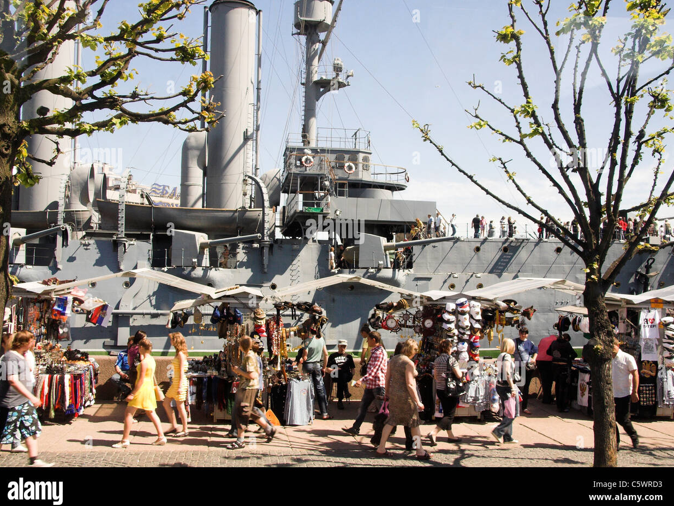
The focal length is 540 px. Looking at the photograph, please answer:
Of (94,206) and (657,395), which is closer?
(657,395)

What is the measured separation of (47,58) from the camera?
581cm

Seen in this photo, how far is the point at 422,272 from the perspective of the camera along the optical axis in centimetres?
1873

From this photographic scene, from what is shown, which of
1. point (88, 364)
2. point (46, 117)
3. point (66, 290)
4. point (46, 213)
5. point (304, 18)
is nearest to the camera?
point (46, 117)

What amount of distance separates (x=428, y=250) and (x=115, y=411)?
12201mm

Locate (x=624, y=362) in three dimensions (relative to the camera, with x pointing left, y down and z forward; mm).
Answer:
(-3850, 1468, 7306)

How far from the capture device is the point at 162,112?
5.84 metres

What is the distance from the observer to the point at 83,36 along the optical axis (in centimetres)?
550

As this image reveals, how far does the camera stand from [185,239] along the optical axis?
55.6ft

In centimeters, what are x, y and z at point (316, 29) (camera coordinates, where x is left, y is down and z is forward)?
(95, -1043, 2549)

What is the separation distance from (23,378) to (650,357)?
31.3 ft

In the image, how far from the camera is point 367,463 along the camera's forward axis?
20.9ft

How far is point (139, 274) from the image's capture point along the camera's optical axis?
978 cm

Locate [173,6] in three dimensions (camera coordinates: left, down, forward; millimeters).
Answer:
(1783, -2692, 5944)

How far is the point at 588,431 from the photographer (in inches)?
324

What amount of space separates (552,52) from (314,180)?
16761mm

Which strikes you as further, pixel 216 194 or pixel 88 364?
pixel 216 194

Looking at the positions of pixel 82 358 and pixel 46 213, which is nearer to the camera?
pixel 82 358

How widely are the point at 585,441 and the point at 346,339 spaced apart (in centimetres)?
1044

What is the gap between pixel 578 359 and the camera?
34.3 ft

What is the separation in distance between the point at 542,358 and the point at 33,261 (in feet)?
50.6

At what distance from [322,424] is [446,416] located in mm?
2091

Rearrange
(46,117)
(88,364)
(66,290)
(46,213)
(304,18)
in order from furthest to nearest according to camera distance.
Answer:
(304,18)
(46,213)
(66,290)
(88,364)
(46,117)
